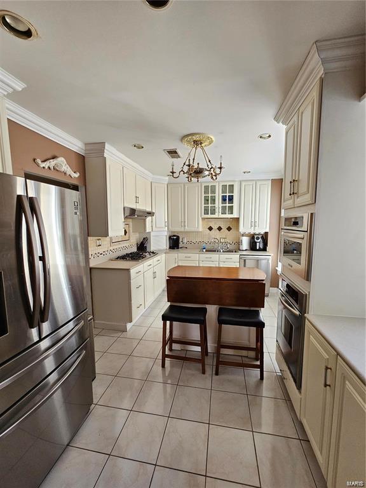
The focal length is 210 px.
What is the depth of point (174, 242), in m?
5.219
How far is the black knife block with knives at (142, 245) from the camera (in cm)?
475.4
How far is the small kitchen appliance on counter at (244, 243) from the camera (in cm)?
492.2
